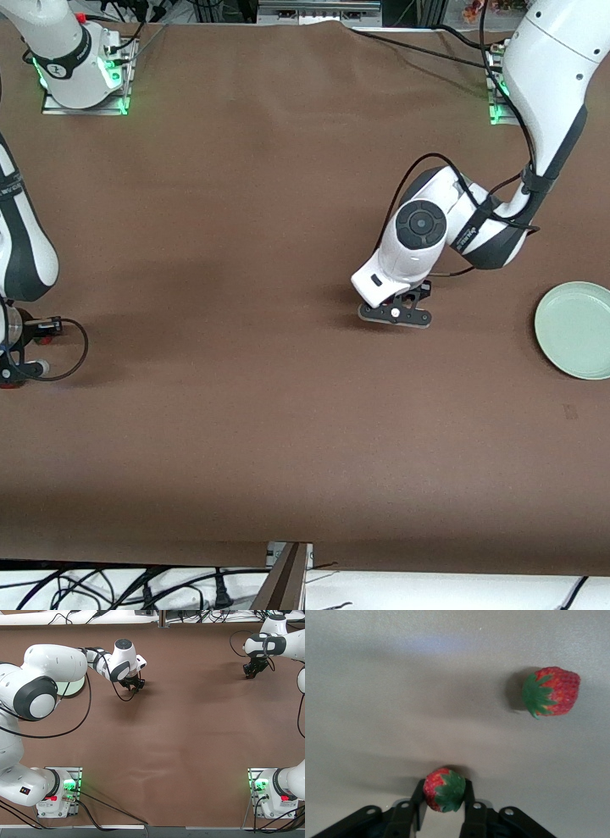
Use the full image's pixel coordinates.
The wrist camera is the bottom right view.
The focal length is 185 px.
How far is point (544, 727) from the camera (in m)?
0.139
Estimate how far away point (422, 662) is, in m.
0.122
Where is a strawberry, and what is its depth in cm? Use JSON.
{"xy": [444, 790], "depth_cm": 12.9}
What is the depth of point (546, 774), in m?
0.153
